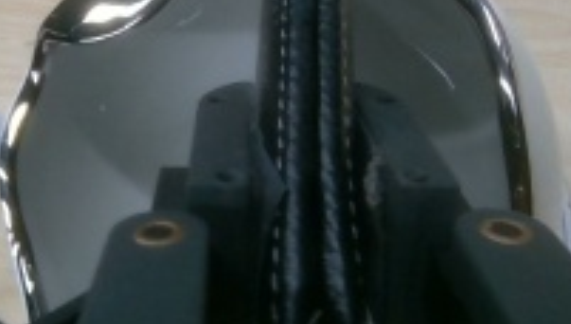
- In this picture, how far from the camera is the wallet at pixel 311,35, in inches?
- 3.7 in.
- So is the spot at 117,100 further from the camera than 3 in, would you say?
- Yes.
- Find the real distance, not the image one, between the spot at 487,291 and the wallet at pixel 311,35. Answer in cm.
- 4.7 cm.
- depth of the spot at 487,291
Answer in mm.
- 65 mm.
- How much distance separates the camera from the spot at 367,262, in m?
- 0.084 m.
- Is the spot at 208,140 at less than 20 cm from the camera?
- Yes.
